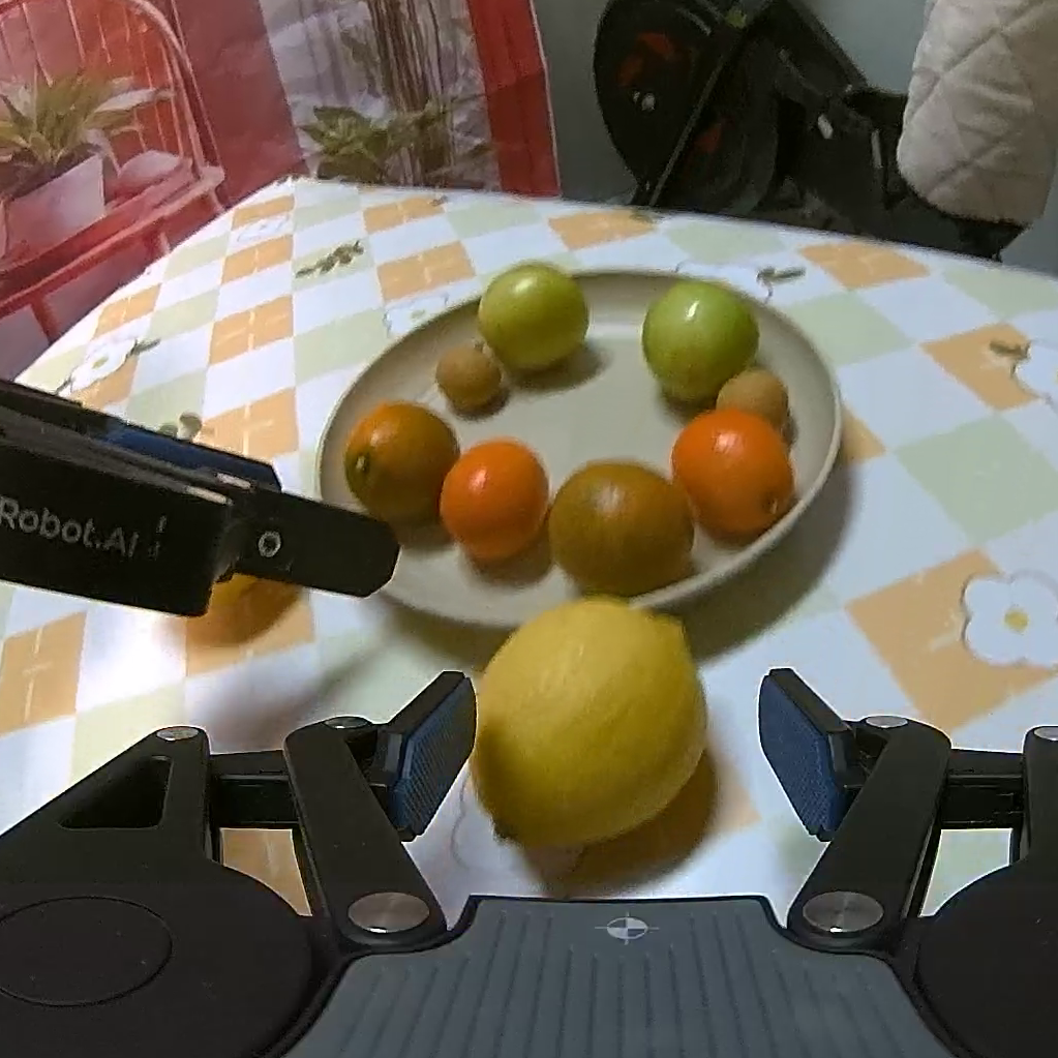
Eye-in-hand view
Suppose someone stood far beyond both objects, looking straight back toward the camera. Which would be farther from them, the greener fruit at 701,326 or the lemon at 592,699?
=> The lemon
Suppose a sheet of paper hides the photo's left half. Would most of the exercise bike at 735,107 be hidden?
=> No
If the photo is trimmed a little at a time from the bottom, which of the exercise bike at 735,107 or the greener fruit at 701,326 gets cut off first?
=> The greener fruit
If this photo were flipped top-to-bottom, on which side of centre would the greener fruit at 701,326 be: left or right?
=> Right
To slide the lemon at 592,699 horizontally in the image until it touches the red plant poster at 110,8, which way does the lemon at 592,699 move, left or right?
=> Left
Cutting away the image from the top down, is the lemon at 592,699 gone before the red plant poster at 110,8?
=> No
